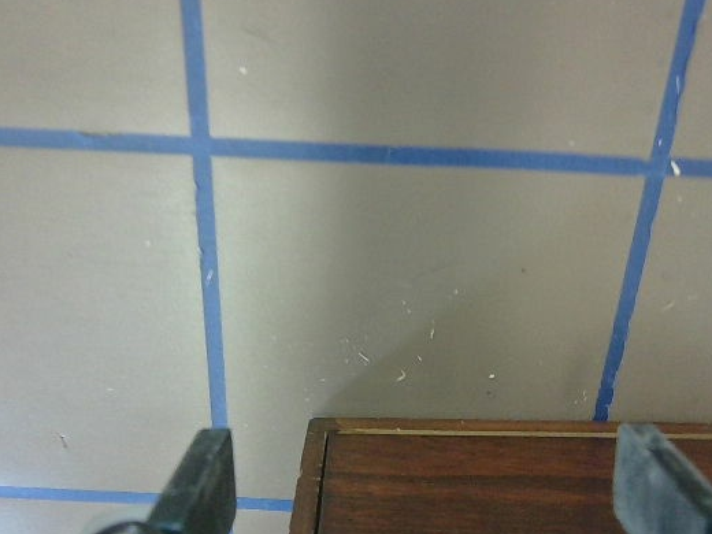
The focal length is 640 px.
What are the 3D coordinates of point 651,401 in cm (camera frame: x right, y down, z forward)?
(18.2, 8.3, 38.6)

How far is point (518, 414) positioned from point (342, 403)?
4.29 inches

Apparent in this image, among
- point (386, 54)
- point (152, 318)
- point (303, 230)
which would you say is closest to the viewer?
point (386, 54)

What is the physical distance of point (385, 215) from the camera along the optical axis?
349mm

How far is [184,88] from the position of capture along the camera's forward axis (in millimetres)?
327

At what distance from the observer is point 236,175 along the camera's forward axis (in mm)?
344

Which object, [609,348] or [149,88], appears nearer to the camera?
[149,88]

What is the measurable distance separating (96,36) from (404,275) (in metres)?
0.20

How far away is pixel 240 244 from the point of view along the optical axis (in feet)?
1.18

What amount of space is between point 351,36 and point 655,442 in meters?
0.25

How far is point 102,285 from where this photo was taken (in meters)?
0.37

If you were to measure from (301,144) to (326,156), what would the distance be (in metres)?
0.01

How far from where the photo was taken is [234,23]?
12.37 inches

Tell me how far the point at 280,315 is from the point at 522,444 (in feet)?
0.53

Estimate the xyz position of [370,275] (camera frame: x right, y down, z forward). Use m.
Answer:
(0.008, 0.005, 0.362)

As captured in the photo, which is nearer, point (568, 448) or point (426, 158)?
point (426, 158)

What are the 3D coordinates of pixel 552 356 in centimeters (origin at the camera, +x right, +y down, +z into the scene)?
(11.7, 5.3, 37.7)

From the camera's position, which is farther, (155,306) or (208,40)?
(155,306)

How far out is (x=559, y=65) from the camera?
0.31m

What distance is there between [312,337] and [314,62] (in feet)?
0.51

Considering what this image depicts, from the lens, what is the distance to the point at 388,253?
14.05 inches

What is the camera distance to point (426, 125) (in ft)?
1.08

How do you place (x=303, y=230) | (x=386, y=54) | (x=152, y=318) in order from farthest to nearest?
(x=152, y=318) → (x=303, y=230) → (x=386, y=54)
